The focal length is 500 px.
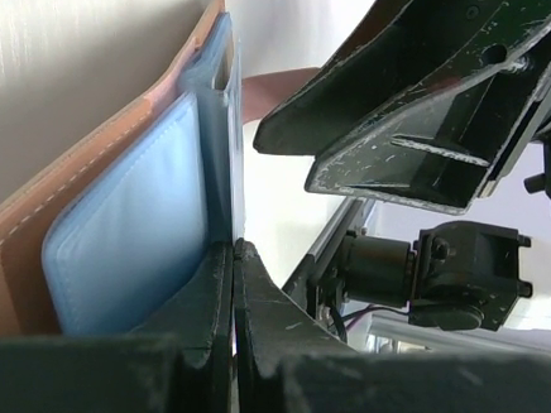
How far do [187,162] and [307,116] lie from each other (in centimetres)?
9.8

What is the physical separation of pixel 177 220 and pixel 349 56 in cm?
12.4

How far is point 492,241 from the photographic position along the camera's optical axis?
1.408 ft

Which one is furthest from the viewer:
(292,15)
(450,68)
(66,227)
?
(292,15)

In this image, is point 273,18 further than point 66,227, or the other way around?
point 273,18

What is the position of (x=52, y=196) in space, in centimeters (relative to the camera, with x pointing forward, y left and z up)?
(8.0, 3.8, 0.2)

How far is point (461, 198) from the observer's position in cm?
21.2

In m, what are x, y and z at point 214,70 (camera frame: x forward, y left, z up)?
(0.130, 0.016, 0.036)

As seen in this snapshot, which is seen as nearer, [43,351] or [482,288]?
[43,351]

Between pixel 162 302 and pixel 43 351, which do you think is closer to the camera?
pixel 43 351

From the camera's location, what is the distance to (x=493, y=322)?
0.419 meters

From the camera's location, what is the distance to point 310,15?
312mm

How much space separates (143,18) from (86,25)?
0.088ft

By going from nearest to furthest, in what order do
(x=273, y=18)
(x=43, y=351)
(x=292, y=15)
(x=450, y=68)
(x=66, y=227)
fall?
(x=43, y=351)
(x=66, y=227)
(x=450, y=68)
(x=273, y=18)
(x=292, y=15)

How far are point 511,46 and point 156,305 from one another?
15.4 centimetres

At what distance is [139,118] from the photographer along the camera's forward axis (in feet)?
0.334

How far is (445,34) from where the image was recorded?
0.212 metres

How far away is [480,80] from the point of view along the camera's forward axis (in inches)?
7.16

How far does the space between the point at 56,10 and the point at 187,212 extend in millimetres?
58

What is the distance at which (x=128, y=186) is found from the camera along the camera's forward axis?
0.091 meters

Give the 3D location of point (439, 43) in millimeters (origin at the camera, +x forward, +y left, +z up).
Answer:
(214, -69, 70)

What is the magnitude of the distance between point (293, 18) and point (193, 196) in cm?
20.0

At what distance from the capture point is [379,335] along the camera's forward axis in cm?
85.8
